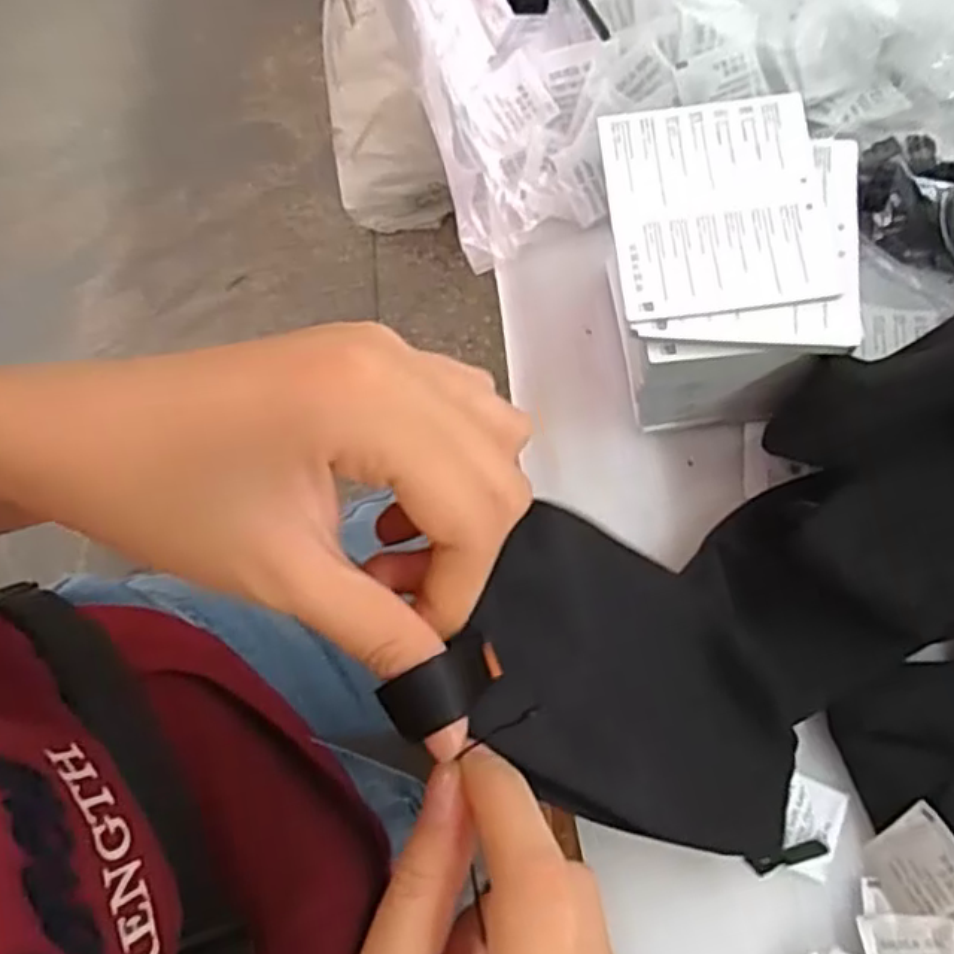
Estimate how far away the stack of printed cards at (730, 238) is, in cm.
40.4
